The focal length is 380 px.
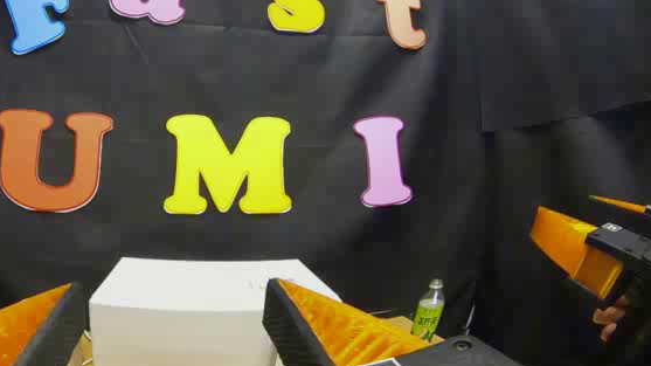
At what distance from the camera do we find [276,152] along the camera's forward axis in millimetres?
983

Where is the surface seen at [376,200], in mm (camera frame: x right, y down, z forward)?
(150, 59, 1075)

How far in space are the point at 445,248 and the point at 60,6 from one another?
55.63 inches

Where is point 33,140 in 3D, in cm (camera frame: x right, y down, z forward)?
(-69.2, -9.7, 69.1)

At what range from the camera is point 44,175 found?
0.712 metres

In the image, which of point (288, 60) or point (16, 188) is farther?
point (288, 60)

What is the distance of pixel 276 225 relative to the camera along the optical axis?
0.979 m

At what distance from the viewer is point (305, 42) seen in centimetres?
101.8

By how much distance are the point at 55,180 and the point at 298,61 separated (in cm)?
75.3

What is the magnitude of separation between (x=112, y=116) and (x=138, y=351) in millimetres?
644

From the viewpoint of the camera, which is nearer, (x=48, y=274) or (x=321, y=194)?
(x=48, y=274)

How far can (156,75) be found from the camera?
0.844m

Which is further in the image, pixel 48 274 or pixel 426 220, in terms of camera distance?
pixel 426 220

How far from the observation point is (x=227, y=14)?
3.028ft

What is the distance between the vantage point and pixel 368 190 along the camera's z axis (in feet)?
3.492

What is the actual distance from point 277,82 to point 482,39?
2.572 feet

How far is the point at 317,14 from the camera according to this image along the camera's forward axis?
3.382ft
